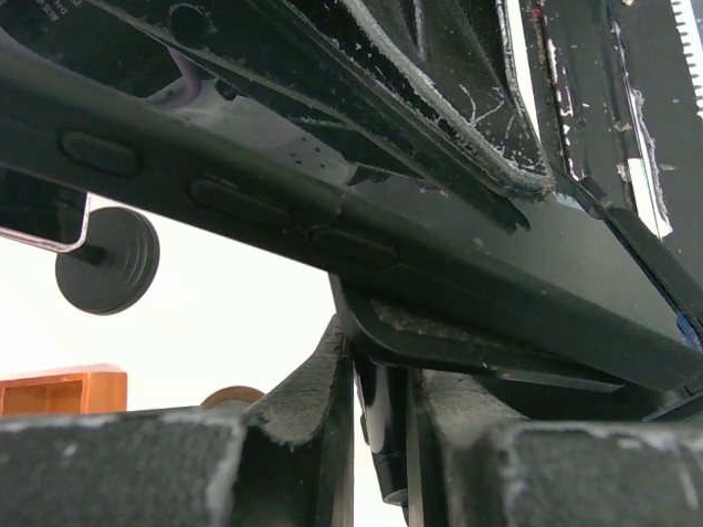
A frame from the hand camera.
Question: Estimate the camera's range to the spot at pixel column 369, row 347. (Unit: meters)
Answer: 0.086 m.

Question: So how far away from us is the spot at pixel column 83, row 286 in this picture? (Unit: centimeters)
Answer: 49.8 cm.

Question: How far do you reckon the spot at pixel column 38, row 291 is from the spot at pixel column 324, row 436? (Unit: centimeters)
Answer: 57.0 cm.

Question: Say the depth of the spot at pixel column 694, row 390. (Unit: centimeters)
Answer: 12.2 cm.

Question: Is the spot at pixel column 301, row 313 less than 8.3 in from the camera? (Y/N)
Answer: N.

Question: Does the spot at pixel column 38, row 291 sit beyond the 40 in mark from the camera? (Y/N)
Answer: N.

